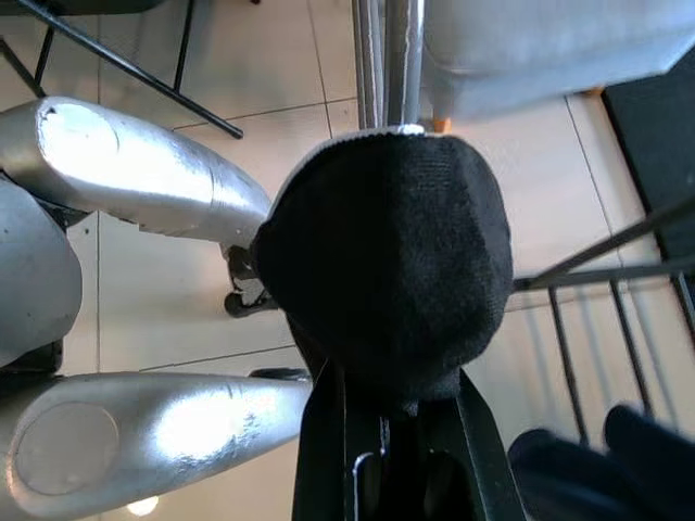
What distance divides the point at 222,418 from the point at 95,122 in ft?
0.835

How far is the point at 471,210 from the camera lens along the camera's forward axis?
6.4 centimetres

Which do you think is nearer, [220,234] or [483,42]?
[220,234]

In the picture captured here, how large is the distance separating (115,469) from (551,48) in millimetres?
752

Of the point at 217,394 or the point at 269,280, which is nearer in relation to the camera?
the point at 269,280

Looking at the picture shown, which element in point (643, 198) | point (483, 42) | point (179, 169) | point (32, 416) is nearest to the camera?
point (32, 416)

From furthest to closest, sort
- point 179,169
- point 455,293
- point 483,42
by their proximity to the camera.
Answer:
1. point 483,42
2. point 179,169
3. point 455,293

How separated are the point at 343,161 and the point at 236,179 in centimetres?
39.3

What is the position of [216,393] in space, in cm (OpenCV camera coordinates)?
(-11.5, 12.1, 37.8)

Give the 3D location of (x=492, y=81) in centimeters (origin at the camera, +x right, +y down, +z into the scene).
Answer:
(23.9, -28.8, 72.2)

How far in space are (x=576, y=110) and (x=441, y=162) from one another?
3.562ft

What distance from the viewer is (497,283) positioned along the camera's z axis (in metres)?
0.064

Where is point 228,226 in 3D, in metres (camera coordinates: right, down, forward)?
(-0.124, -0.029, 0.447)

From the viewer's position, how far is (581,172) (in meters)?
0.932

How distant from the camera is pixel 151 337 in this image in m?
0.878

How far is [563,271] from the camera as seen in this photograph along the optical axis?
63.3cm

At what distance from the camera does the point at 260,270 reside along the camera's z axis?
0.078 meters

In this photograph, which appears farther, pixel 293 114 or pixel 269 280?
pixel 293 114

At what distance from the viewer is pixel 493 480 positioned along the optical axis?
6.2 centimetres

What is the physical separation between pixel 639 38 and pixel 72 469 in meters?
0.886

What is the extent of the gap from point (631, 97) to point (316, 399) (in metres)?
1.170

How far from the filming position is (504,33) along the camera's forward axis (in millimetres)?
642

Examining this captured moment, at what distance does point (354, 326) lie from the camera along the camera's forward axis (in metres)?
0.066
